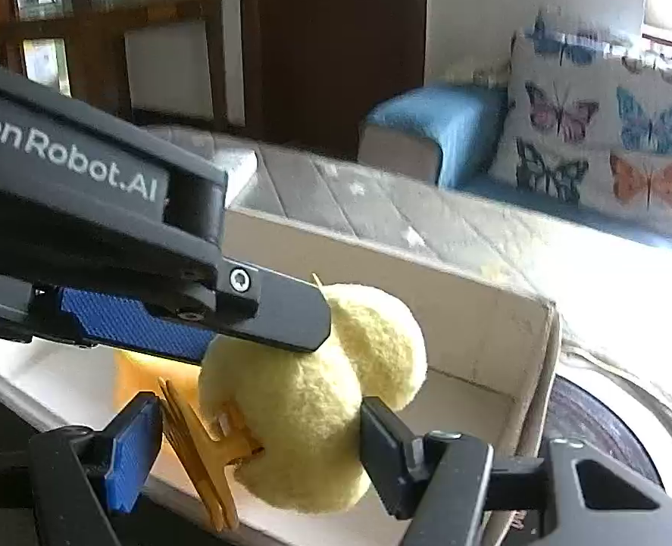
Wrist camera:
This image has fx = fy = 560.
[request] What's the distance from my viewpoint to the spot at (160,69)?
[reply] 2575 millimetres
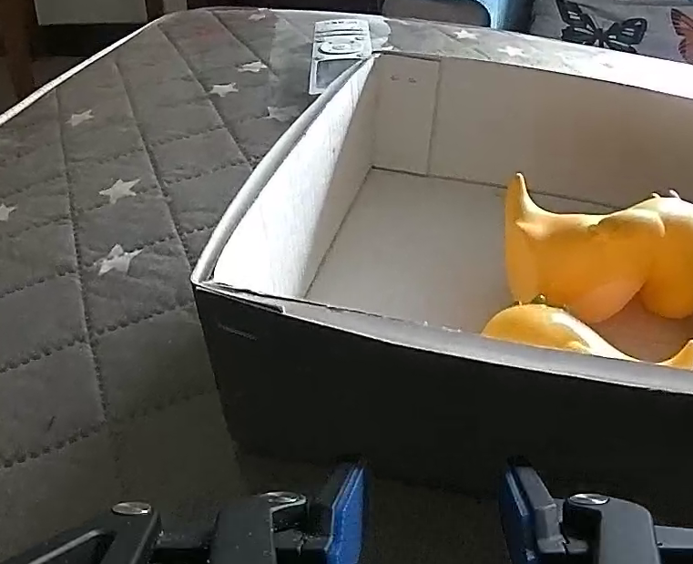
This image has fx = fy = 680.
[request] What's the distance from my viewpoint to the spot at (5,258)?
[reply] 315 millimetres
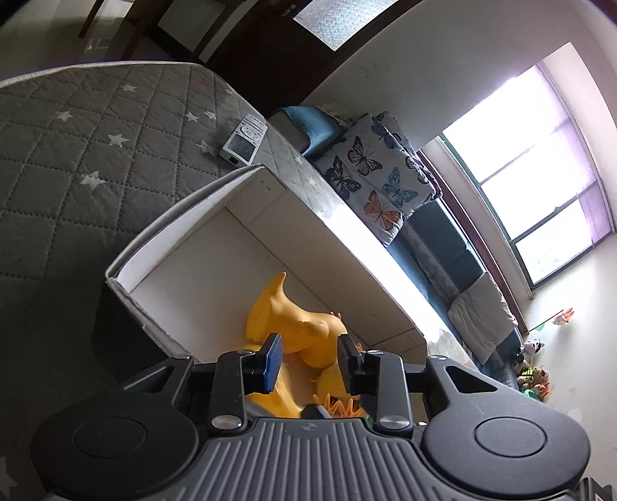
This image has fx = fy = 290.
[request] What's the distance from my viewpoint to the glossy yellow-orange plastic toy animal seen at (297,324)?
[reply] 205 millimetres
